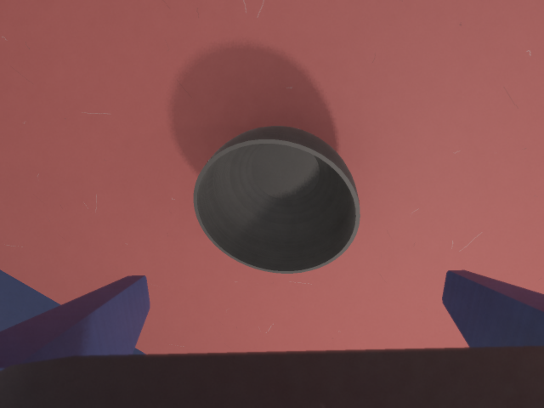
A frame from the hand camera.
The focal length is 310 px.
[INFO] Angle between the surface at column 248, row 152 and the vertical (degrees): 44
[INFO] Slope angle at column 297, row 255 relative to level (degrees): 83
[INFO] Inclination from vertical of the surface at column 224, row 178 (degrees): 29
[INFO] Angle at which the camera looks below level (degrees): 52
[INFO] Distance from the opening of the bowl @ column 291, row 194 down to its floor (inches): 2.1
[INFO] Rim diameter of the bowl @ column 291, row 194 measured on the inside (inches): 3.9
